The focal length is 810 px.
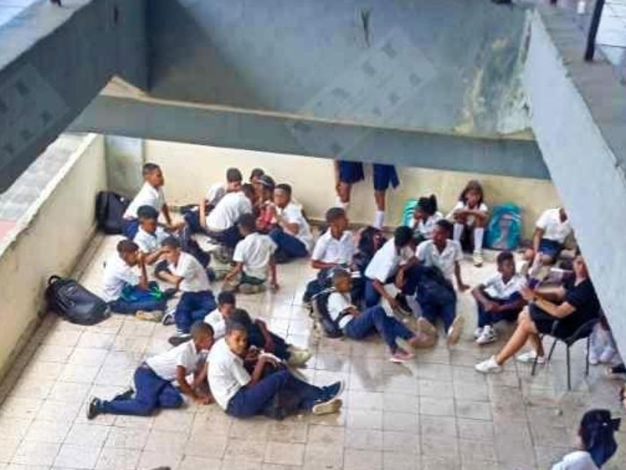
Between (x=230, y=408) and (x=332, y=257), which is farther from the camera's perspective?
(x=332, y=257)

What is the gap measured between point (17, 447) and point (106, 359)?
1.12 meters

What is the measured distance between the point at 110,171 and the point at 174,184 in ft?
2.27

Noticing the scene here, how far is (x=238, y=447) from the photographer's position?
5.89 metres

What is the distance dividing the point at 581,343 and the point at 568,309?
3.00 feet

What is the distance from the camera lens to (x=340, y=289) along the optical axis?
701 centimetres

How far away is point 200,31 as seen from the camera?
386 centimetres

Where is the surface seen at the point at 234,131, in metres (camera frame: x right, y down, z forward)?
(-0.43, -0.57, 4.47)

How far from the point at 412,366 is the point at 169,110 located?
3.44 m

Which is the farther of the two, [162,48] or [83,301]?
[83,301]

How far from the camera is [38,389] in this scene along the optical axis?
6.33m

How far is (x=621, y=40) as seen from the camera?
3494mm

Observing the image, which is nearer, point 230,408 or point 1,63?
point 1,63

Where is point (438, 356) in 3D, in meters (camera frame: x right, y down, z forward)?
(1.08, 1.04, 6.95)

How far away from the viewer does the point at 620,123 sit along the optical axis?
2.30 meters

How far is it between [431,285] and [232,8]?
404 centimetres

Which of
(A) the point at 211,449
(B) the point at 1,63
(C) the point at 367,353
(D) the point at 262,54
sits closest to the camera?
(B) the point at 1,63

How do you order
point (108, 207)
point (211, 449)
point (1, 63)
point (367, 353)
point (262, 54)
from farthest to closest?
point (108, 207), point (367, 353), point (211, 449), point (262, 54), point (1, 63)

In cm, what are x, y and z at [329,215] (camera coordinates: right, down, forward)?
(15, -18, 743)

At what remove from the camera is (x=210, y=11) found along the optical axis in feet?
12.5

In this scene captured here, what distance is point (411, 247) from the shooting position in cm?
735

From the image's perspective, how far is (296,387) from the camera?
6159mm

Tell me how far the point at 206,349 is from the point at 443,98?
123 inches
